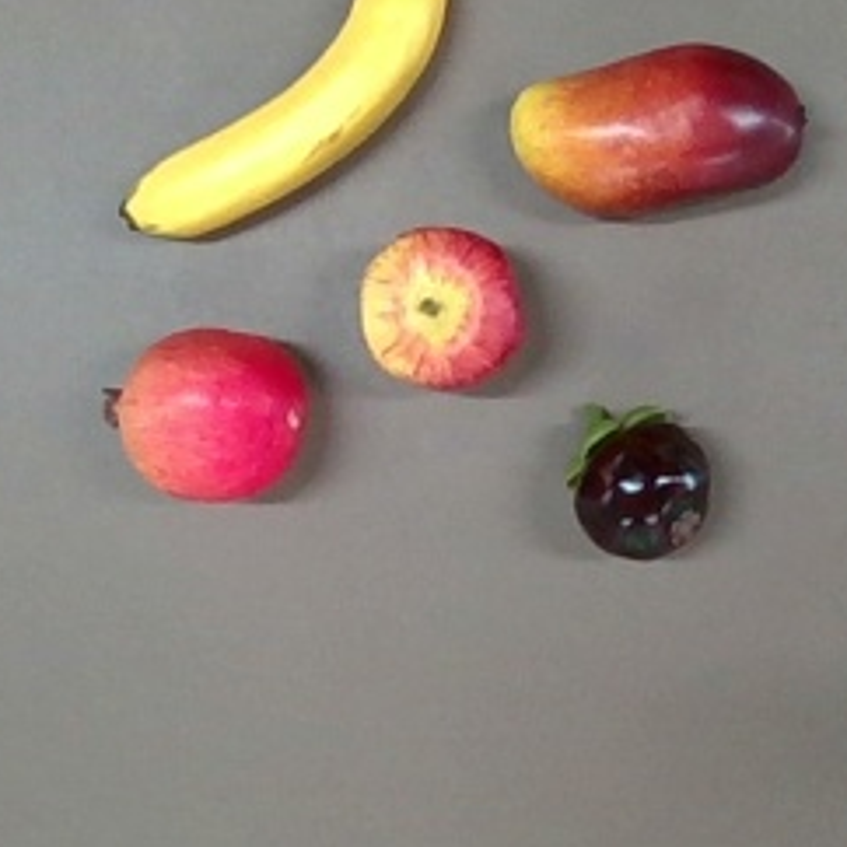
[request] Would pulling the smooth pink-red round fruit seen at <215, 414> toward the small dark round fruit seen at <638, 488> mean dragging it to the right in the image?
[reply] Yes.
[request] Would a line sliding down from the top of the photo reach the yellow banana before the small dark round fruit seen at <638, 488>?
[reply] Yes.
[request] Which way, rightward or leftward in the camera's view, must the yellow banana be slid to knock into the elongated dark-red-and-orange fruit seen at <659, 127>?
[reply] Rightward.
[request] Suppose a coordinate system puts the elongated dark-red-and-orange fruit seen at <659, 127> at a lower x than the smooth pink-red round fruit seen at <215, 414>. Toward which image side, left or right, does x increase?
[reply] Left.
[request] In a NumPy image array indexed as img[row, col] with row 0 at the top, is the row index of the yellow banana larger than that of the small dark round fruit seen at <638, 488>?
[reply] No.
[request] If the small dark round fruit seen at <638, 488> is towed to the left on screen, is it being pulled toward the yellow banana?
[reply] Yes.
